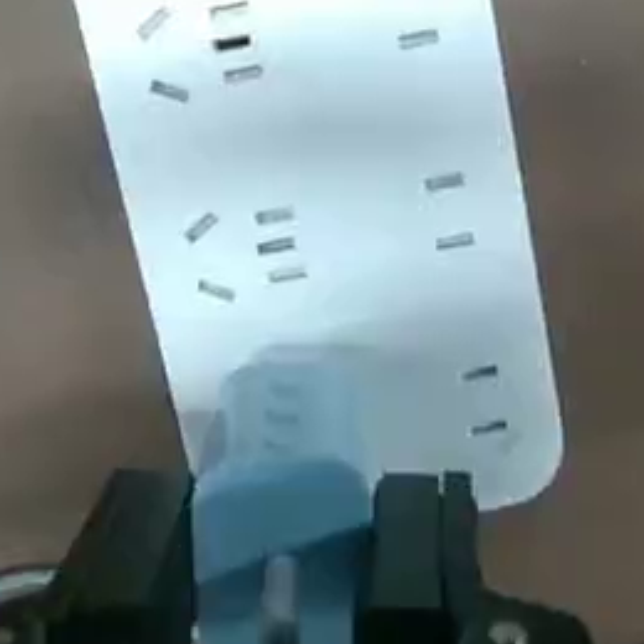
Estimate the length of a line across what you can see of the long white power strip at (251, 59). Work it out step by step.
True size ≈ 8.0 cm
Edge pixels: (96, 87), (491, 17)
Size in the image = √((491 − 96)² + (87 − 17)²) = 401 px
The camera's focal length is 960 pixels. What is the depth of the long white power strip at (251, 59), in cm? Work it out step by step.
Distance = focal length × true size / size in the image = 960 × 8.0 / 401 = 19.2 cm
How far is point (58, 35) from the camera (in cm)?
21.1
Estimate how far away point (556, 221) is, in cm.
22.1
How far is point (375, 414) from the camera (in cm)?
20.4
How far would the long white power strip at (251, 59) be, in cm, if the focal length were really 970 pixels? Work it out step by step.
Distance = focal length × true size / size in the image = 970 × 8.0 / 401 = 19.4 cm
